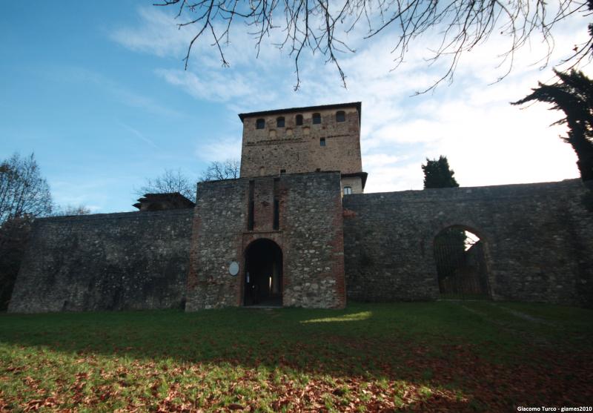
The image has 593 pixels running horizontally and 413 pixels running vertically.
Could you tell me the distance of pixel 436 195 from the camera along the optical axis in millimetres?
13227

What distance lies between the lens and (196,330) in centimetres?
777

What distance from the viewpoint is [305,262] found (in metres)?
10.9

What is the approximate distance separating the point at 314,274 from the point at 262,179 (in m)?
4.82

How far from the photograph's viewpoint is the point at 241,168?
2514cm

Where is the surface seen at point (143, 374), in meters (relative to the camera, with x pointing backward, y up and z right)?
(-4.54, -2.74, -2.50)

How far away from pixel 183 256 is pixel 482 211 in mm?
14161

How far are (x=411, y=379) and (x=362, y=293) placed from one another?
328 inches

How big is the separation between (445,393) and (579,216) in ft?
42.1

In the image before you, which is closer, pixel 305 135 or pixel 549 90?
pixel 549 90

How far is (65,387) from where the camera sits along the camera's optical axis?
159 inches

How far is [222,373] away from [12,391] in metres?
2.84

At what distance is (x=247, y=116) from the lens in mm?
26688

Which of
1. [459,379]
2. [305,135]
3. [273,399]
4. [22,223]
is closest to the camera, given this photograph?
[273,399]

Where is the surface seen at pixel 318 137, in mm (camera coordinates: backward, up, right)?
(-25250, 6273, 1990)

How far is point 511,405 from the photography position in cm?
372

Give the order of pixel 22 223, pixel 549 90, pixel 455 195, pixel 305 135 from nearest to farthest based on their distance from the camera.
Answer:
pixel 549 90 < pixel 455 195 < pixel 22 223 < pixel 305 135

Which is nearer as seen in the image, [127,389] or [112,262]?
[127,389]

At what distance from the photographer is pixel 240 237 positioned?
38.5ft

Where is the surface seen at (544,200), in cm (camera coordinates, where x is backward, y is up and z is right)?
(-1239, 26, 1107)

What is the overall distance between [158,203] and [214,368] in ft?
71.5

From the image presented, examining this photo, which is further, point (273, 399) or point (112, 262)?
point (112, 262)

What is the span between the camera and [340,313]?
9562mm
